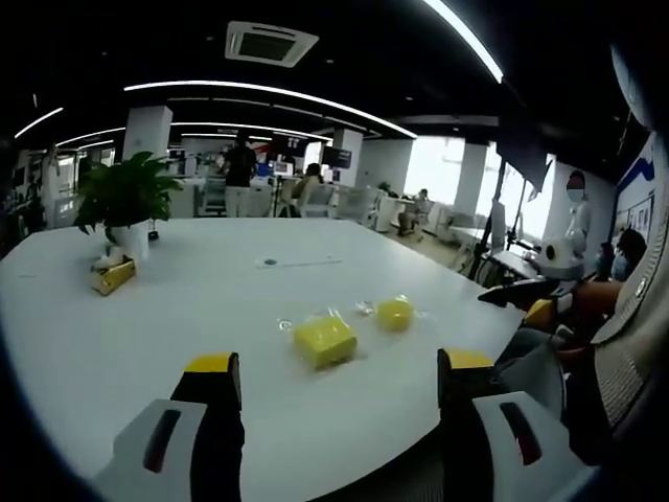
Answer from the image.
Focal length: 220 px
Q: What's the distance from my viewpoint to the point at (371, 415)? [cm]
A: It's about 24.6 cm away.
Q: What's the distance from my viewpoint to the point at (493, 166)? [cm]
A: It's about 378.9 cm away.
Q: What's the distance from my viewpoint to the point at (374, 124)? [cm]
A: It's about 567.3 cm away.
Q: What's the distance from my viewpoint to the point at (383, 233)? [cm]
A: It's about 461.2 cm away.
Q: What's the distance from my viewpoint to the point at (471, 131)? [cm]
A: It's about 386.4 cm away.
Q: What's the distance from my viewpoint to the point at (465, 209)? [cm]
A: It's about 446.3 cm away.
